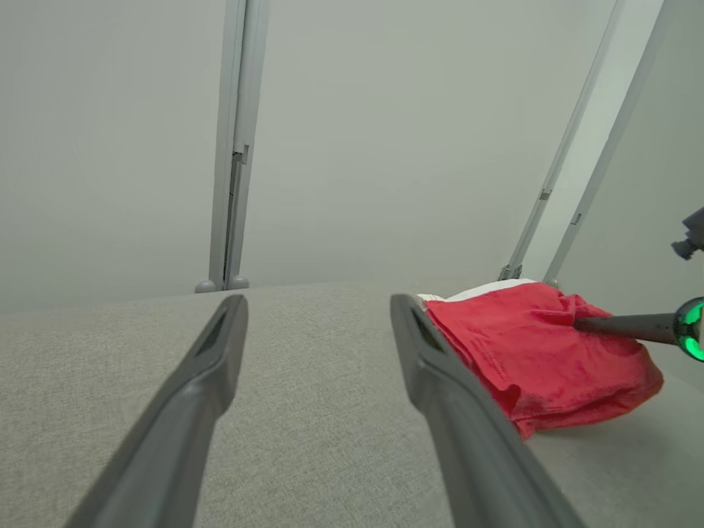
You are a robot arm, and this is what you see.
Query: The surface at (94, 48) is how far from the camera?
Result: About 43.5 cm from the camera.
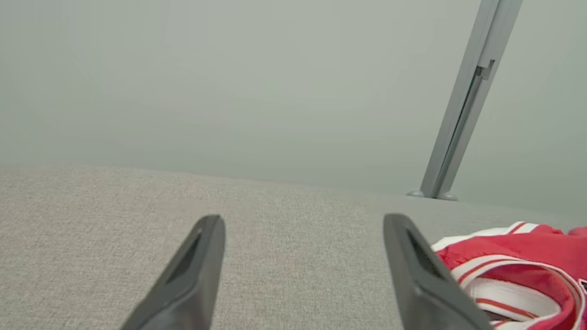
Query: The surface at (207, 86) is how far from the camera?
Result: About 65.9 cm from the camera.
